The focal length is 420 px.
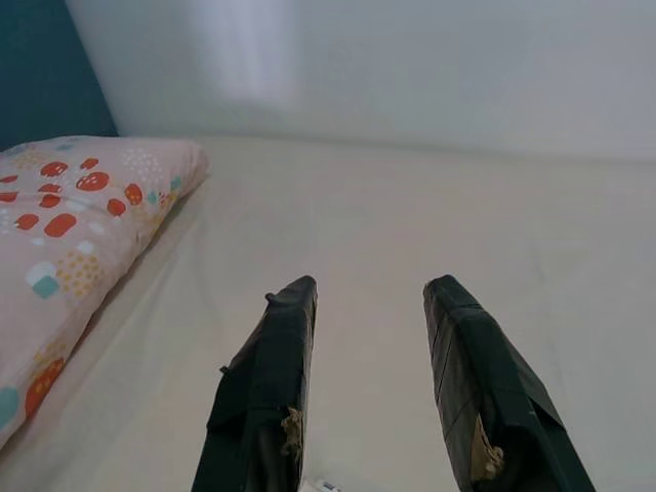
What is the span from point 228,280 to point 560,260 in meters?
0.472

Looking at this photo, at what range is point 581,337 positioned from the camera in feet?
1.589

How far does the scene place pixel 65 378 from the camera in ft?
1.606

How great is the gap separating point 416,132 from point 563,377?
0.564 metres

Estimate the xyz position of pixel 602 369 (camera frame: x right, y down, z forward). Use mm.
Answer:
(298, 141, 450)

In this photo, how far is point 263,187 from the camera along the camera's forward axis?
788 mm

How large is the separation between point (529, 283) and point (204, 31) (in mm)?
778

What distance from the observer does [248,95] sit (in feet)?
2.995

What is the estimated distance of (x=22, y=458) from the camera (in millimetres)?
421

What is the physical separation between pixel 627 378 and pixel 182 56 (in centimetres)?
95.0

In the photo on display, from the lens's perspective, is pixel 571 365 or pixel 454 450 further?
pixel 571 365

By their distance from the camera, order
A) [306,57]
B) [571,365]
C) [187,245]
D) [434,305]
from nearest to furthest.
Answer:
[434,305], [571,365], [187,245], [306,57]

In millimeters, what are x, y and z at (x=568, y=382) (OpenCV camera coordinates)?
(256, 153, 441)

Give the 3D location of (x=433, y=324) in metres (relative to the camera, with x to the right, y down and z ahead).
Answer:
(0.025, 0.020, 0.097)

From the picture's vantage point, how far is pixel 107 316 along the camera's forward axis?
0.562 metres

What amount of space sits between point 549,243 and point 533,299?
12.6 cm

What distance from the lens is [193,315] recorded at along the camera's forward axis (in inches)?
21.74

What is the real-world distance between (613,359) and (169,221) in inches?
26.32

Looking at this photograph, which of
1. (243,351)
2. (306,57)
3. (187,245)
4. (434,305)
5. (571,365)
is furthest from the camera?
(306,57)

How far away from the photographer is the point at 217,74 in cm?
90.2

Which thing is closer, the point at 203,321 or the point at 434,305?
the point at 434,305

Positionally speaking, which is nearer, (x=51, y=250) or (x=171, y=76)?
(x=51, y=250)

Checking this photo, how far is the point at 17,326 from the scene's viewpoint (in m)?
0.433
